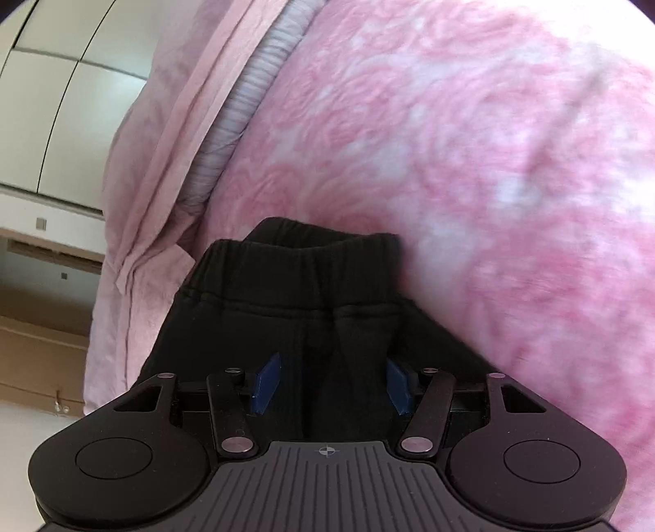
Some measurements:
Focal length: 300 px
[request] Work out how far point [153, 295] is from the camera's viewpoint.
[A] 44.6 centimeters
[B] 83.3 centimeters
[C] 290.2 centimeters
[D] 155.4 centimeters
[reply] A
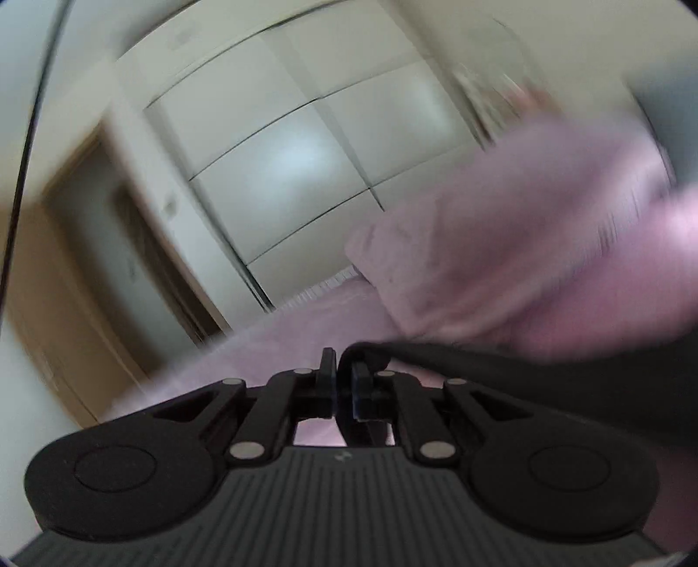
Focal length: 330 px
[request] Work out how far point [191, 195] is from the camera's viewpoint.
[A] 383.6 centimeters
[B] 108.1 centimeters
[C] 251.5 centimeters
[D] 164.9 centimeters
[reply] D
